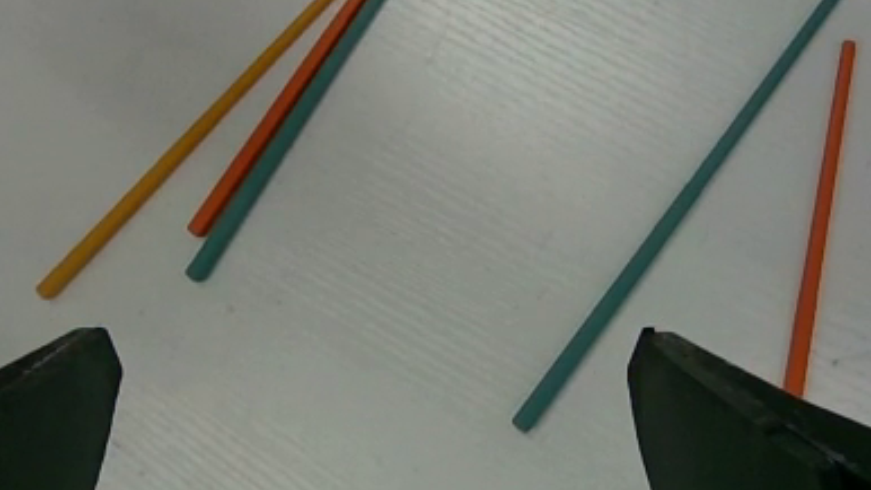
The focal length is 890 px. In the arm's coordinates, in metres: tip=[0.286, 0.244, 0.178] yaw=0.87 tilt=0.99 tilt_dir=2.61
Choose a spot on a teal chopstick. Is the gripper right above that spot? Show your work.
Teal chopstick: at (648, 251)
Going straight down, the gripper lands at: (504, 336)
Offset right in the picture ~ 0.050 m
Offset up in the picture ~ 0.029 m
Picture right, in the arm's axes = (cos(yaw), sin(yaw)) = (cos(0.87), sin(0.87)) = (0.645, 0.764)
Picture up, in the arm's axes = (-sin(yaw), cos(yaw)) = (-0.764, 0.645)
Move = offset right * picture right + offset up * picture up = 0.050 * (0.645, 0.764) + 0.029 * (-0.764, 0.645) = (0.010, 0.057) m
New position = tip + move = (0.286, 0.244) + (0.010, 0.057) = (0.296, 0.301) m
Length of the move = sqrt(0.010**2 + 0.057**2) = 0.058 m
Lined up (within 0.02 m)? 0.058 >= 0.02, so no
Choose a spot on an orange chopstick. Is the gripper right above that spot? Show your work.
Orange chopstick: at (326, 41)
Going straight down, the gripper lands at: (504, 336)
Offset right in the picture ~ -0.065 m
Offset up in the picture ~ 0.113 m
Picture right, in the arm's axes = (cos(yaw), sin(yaw)) = (cos(0.87), sin(0.87)) = (0.645, 0.764)
Picture up, in the arm's axes = (-sin(yaw), cos(yaw)) = (-0.764, 0.645)
Move = offset right * picture right + offset up * picture up = -0.065 * (0.645, 0.764) + 0.113 * (-0.764, 0.645) = (-0.128, 0.023) m
New position = tip + move = (0.286, 0.244) + (-0.128, 0.023) = (0.158, 0.267) m
Length of the move = sqrt((-0.128)**2 + 0.023**2) = 0.130 m
Lined up (within 0.02 m)? 0.130 >= 0.02, so no
